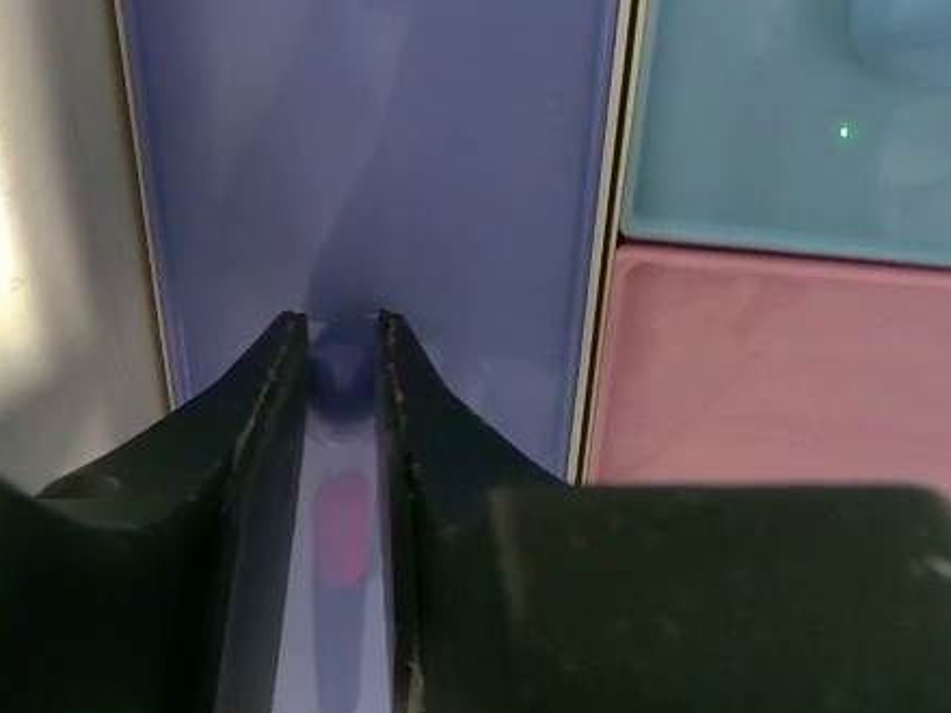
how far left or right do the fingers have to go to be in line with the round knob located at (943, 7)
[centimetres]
8.1 right
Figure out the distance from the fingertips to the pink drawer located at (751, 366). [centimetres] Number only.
7.1
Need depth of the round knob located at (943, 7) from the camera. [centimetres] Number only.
11.0
